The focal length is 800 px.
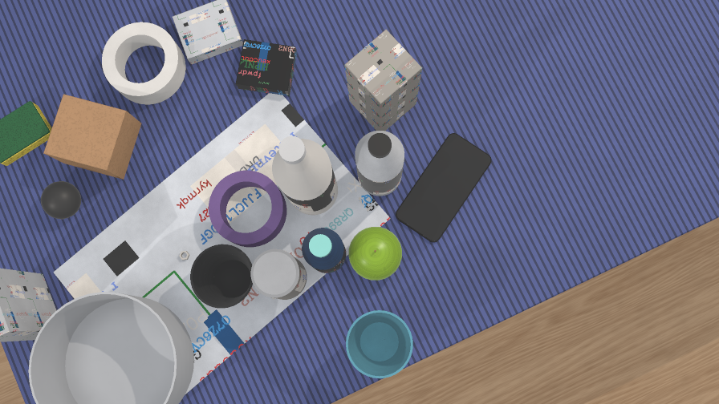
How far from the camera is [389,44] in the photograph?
1061 millimetres

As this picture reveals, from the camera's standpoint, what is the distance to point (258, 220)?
1212 millimetres

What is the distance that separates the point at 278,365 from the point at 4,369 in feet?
3.767

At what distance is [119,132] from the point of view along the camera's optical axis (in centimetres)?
116.1

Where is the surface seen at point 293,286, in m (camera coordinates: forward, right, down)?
(1.077, -0.089, 0.114)

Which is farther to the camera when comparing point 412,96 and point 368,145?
point 412,96

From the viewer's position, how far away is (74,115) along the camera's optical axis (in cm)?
116.5

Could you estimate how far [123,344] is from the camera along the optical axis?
3.892 ft

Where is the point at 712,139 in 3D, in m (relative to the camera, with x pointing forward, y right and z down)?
(1.216, 0.537, -0.096)

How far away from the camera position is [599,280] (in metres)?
2.008

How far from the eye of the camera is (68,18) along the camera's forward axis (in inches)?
49.96

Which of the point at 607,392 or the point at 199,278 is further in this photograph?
the point at 607,392

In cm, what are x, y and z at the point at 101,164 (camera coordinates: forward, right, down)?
(115.3, -37.2, -5.4)

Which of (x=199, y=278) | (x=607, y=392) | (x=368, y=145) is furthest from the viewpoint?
(x=607, y=392)

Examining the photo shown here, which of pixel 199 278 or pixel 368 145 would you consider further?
pixel 199 278

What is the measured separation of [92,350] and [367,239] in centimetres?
44.2

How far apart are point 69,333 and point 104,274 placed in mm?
98

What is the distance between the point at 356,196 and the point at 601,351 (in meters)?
1.049

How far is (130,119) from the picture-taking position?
3.906 ft

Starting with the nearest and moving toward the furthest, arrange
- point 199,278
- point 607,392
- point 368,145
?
point 368,145
point 199,278
point 607,392

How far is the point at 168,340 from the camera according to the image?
1186 mm

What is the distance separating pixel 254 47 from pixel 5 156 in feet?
1.350

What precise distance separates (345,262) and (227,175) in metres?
0.217
